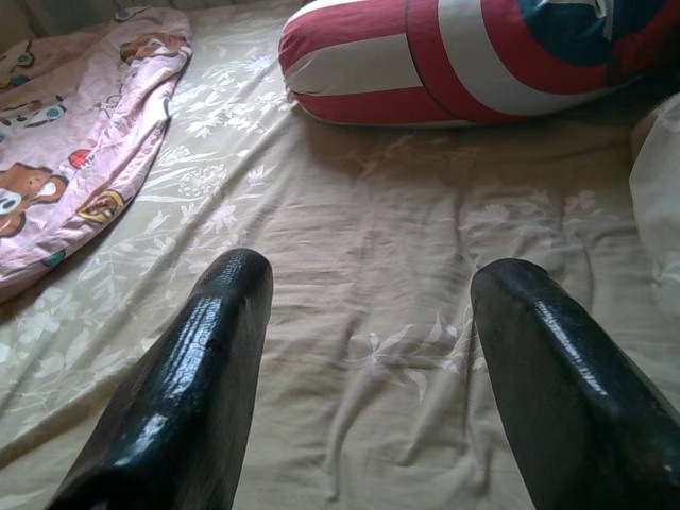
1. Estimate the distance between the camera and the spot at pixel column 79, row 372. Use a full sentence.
From the look of it, the spot at pixel column 79, row 372 is 524 millimeters from the camera.
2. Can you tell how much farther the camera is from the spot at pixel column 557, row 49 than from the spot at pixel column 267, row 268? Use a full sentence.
The range offset of the spot at pixel column 557, row 49 beyond the spot at pixel column 267, row 268 is 456 millimeters.
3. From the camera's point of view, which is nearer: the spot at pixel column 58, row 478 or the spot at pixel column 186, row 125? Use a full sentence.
From the camera's viewpoint, the closer of the spot at pixel column 58, row 478 and the spot at pixel column 186, row 125 is the spot at pixel column 58, row 478.
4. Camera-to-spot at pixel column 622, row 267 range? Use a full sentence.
The distance between the lens and the spot at pixel column 622, row 267 is 489 millimeters.
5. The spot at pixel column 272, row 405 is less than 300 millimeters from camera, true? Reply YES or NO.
NO.
